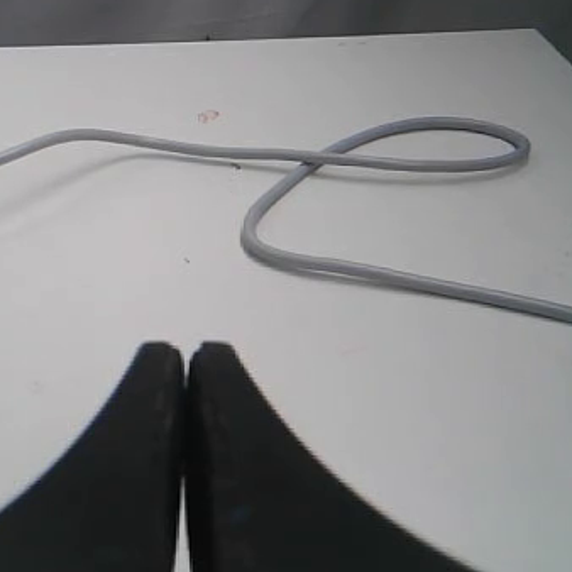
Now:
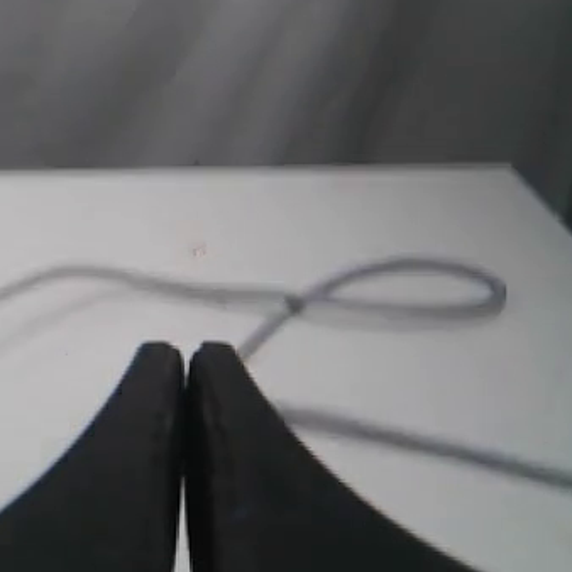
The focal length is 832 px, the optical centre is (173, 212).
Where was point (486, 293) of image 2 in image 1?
[510, 150]
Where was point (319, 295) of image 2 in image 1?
[338, 155]
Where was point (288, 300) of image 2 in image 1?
[306, 160]
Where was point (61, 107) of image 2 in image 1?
out of view
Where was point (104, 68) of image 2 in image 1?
out of view
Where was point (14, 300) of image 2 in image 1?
[24, 164]
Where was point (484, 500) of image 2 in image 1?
[505, 341]
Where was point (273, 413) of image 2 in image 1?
on the gripper
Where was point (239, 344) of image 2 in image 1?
[255, 202]
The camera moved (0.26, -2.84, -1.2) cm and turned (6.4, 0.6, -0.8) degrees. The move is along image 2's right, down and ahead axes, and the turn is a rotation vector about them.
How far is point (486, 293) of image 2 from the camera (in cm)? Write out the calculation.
Same point in image 1: (510, 150)
Lens distortion: small
Without the rotation = (510, 150) rotated by (-6.4, -0.6, 0.8) degrees = (499, 248)
Shift in y = 248 − 293 = -45 px
Pixels from centre = 248 − 212 = 36 px
Depth = (focal length × move down − pixels from centre × move ahead) ÷ shift = (832 × (-2.84) − 36 × (-1.2)) ÷ (-45) = (-2362.88 − (-43.2)) ÷ (-45) = -2319.68 ÷ (-45) = 51.5 cm
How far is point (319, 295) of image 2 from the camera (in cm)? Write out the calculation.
Same point in image 1: (338, 155)
Lens distortion: small
Without the rotation = (338, 155) rotated by (-6.4, -0.6, 0.8) degrees = (329, 250)
Shift in y = 250 − 295 = -45 px
Pixels from centre = 250 − 212 = 38 px
Depth = (focal length × move down − pixels from centre × move ahead) ÷ shift = (832 × (-2.84) − 38 × (-1.2)) ÷ (-45) = (-2362.88 − (-45.6)) ÷ (-45) = -2317.28 ÷ (-45) = 51.5 cm
